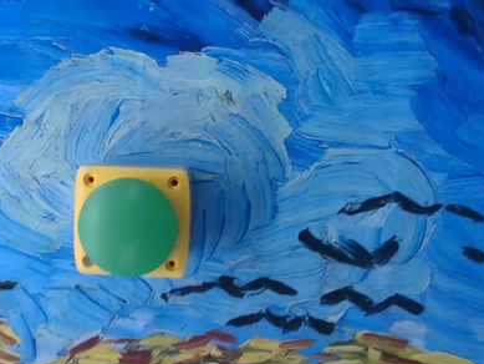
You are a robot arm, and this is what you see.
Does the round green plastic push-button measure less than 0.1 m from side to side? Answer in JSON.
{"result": true}

